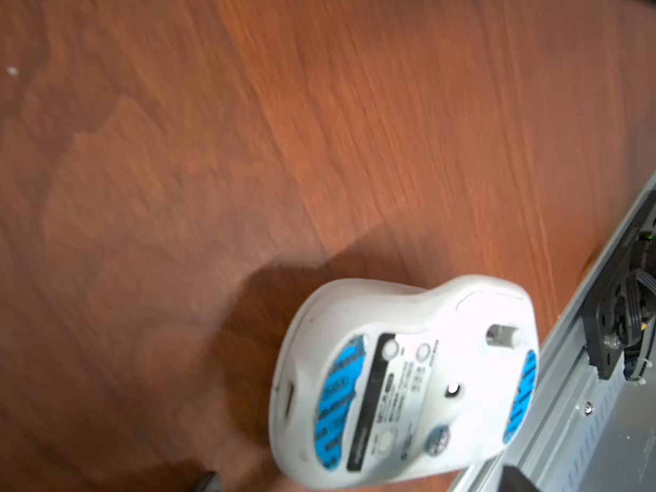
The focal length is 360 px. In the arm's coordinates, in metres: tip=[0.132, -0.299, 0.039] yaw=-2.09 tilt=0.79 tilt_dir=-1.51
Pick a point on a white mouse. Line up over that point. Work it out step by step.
White mouse: pixel (402, 379)
Spot straight below the gripper: (364, 477)
Gap right in the image ≈ 0.008 m
Gap up in the image ≈ 0.024 m
Image right, in the arm's axes = (cos(yaw), sin(yaw)) = (cos(-2.09), sin(-2.09)) = (-0.496, -0.868)
Image up, in the arm's axes = (-sin(yaw), cos(yaw)) = (0.868, -0.496)
Move = gap right × image right + gap up × image up = 0.008 × (-0.496, -0.868) + 0.024 × (0.868, -0.496) = (0.017, -0.019) m
New position = tip + move = (0.132, -0.299) + (0.017, -0.019) = (0.149, -0.318) m
Distance to move = √(0.017² + (-0.019)²) = 0.025 m
Lined up before moving (within 0.02 m)? 0.025 ≥ 0.02, so no
